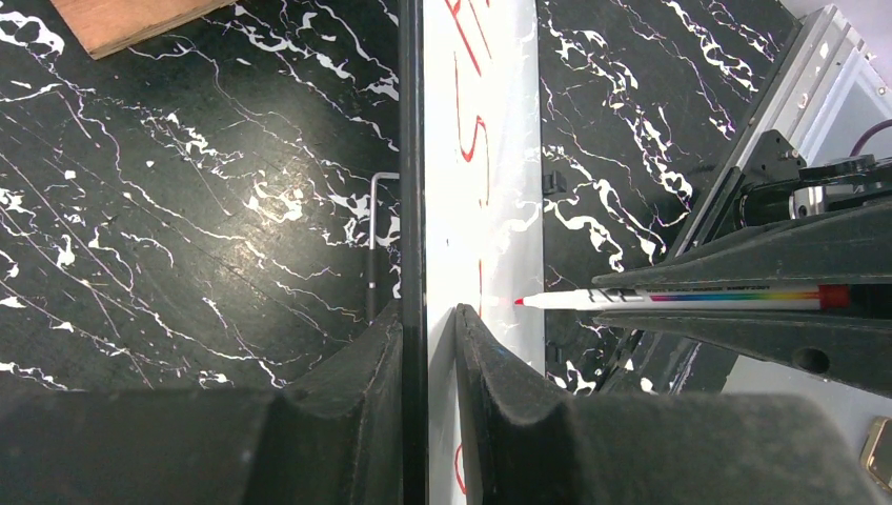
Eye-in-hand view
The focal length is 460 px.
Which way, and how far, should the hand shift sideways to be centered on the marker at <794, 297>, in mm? My estimate is 122 millimeters right.
